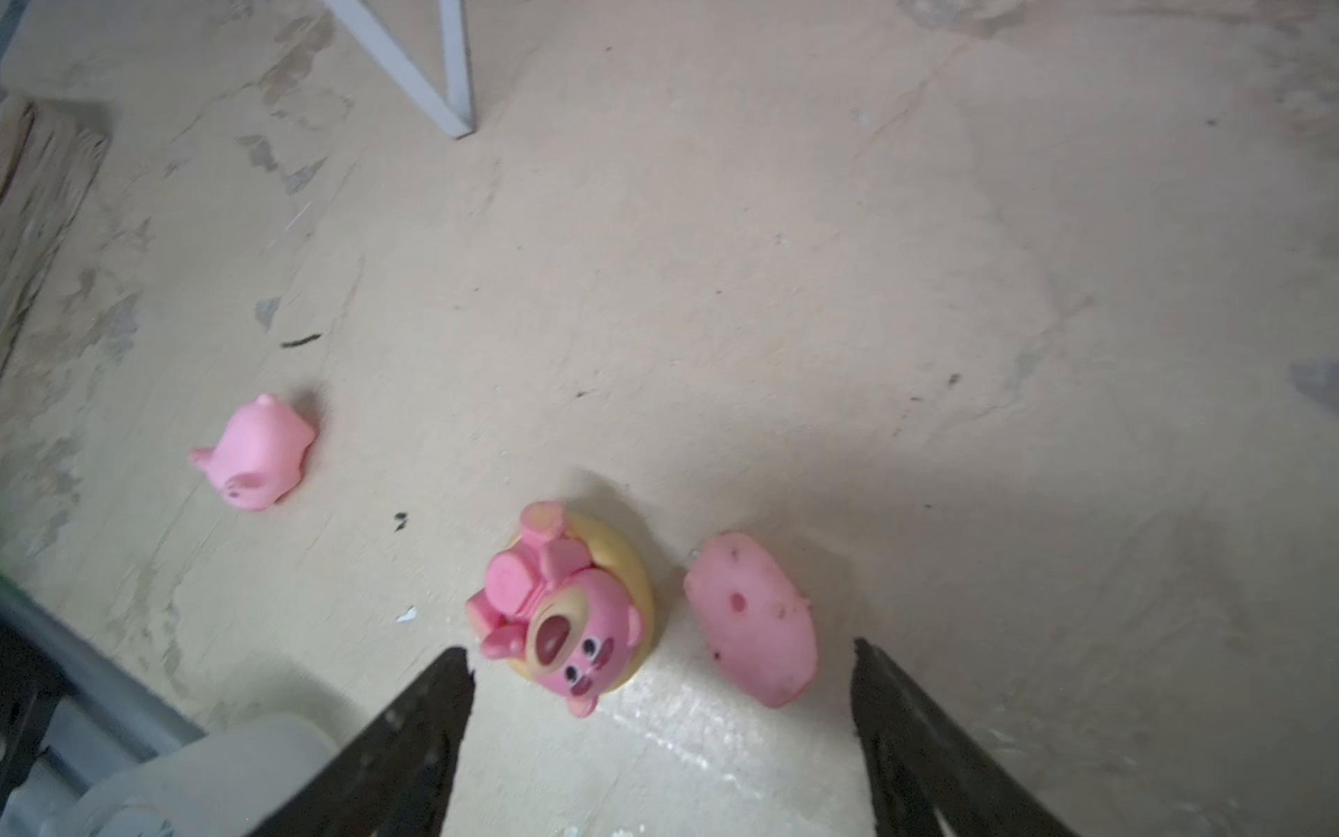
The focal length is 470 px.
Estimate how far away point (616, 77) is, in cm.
21.2
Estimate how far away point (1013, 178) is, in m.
0.16
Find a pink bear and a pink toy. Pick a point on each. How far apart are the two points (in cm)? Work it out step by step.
Pink bear: pixel (555, 614), depth ≈ 14.0 cm
Pink toy: pixel (253, 466), depth ≈ 20.0 cm
Gap across the image ≈ 14.6 cm
Depth gap = 20.0 - 14.0 = 6.0 cm
Distance = sqrt(gap across the image^2 + depth gap^2) = sqrt(14.6^2 + 6.0^2) = 15.8 cm
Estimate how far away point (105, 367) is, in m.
0.27
